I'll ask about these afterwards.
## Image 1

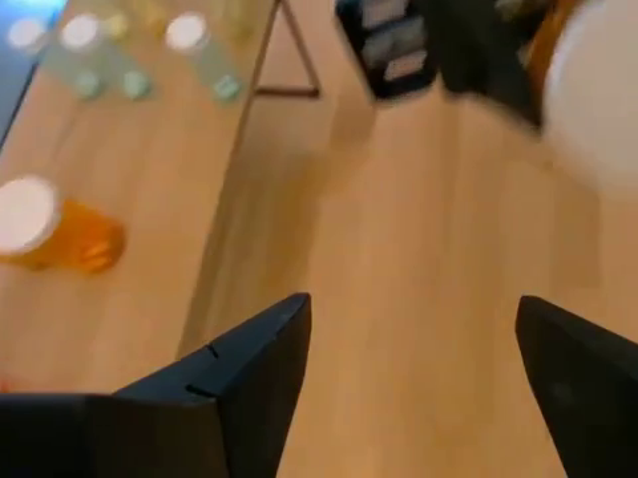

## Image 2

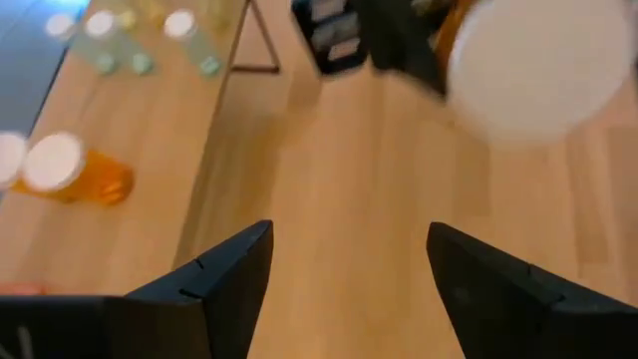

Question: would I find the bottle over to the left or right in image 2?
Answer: Left

